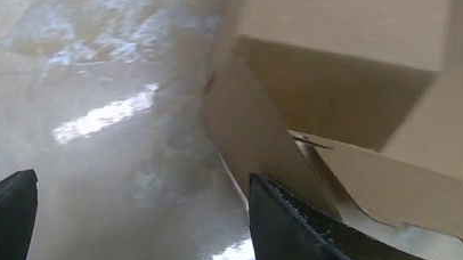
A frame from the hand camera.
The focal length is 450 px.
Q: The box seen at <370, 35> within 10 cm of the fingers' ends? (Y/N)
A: Y.
